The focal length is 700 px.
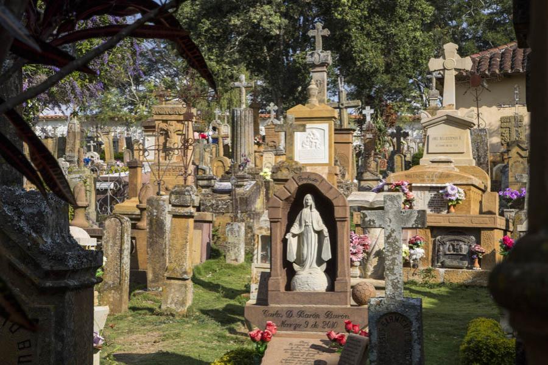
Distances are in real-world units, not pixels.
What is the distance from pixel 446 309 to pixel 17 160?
9.50 meters

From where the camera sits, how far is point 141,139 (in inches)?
1681

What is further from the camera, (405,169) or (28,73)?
(405,169)

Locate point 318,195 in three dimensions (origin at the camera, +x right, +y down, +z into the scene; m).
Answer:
(0.58, 0.17, 9.12)

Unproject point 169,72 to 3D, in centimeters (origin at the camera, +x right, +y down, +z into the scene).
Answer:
(-754, -791, 5078)

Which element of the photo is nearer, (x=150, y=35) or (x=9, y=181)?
(x=150, y=35)

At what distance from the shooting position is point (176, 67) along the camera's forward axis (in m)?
47.8

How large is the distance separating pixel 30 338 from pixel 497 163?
78.0ft

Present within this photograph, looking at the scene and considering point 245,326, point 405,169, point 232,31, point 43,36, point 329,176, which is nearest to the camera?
point 43,36

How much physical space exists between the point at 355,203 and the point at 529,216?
33.2 feet

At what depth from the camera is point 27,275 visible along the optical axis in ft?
11.2

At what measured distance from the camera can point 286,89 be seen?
36406mm

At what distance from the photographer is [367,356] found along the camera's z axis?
6.84 meters

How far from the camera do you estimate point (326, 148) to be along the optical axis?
16.0 meters

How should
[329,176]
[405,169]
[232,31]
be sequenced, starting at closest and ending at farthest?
[329,176]
[405,169]
[232,31]

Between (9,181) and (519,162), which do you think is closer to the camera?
(9,181)

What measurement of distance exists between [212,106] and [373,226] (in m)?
35.4

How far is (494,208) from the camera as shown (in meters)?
14.3

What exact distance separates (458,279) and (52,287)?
10.4 m

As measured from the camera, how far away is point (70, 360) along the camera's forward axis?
3.45 meters

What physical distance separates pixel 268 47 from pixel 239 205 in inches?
833

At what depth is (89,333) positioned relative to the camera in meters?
3.70

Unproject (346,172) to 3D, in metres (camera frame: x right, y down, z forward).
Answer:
(2.27, -0.32, 21.98)
